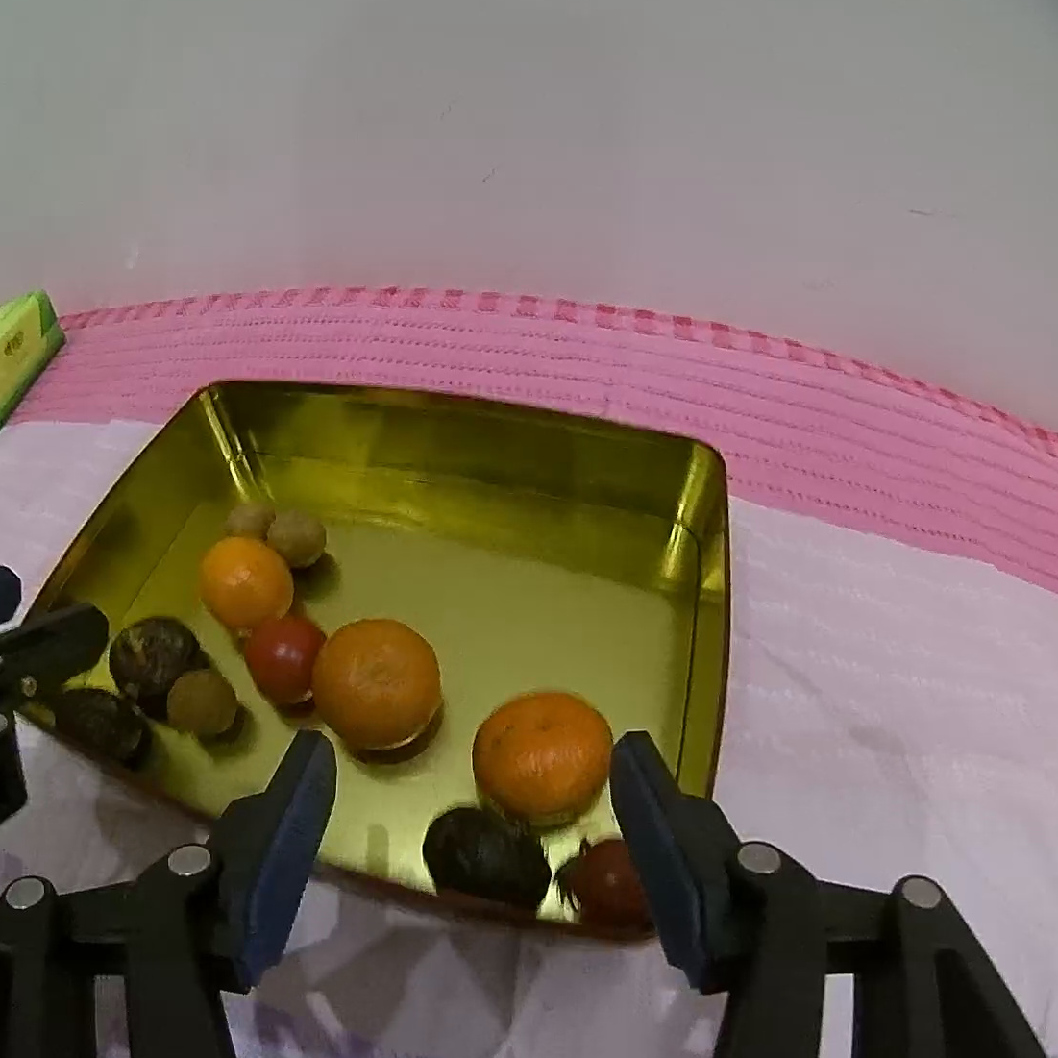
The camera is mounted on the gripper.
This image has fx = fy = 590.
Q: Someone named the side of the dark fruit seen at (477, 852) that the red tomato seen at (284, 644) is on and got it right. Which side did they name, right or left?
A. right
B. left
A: B
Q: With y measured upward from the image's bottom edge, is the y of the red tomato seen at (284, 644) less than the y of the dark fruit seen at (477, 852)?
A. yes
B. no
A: B
